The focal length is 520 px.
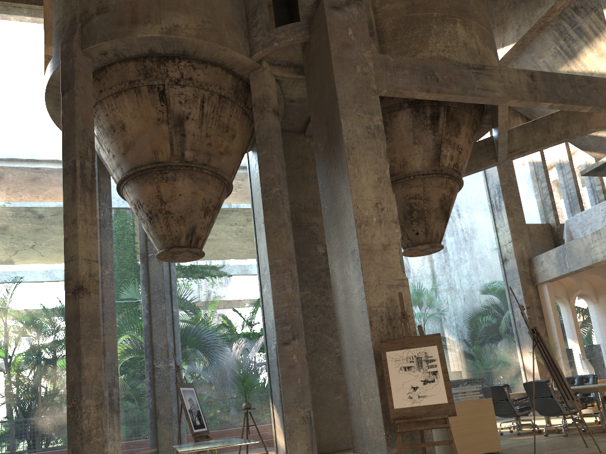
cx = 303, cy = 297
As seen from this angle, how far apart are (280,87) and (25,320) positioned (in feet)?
113

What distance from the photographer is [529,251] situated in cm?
1388

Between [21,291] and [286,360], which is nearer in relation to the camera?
[286,360]

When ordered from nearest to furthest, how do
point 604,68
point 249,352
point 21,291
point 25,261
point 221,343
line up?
point 604,68 → point 21,291 → point 221,343 → point 249,352 → point 25,261

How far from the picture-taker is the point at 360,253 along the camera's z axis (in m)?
6.52

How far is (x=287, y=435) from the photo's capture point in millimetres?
7345

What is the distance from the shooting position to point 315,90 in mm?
7763

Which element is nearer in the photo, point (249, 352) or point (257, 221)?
point (257, 221)

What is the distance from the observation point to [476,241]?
188 feet

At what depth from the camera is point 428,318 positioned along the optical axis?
5006 centimetres

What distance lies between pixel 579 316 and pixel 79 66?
57.2 metres

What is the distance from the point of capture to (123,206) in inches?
1785

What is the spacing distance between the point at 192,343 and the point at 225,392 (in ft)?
15.3

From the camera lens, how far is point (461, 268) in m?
55.4

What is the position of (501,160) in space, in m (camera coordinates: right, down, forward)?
(4.38, -3.02, 11.46)

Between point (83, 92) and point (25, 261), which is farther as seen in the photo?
point (25, 261)

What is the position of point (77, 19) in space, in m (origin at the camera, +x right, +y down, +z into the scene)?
(-3.37, -4.15, 7.77)

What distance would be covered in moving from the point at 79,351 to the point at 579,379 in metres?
8.89

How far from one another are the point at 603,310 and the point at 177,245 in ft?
38.2

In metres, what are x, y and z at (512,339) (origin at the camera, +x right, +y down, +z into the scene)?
(20.88, 4.22, 51.76)

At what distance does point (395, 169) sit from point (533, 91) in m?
2.73

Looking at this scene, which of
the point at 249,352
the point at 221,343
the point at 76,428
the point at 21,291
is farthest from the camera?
the point at 249,352

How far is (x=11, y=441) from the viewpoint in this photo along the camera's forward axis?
33193 millimetres
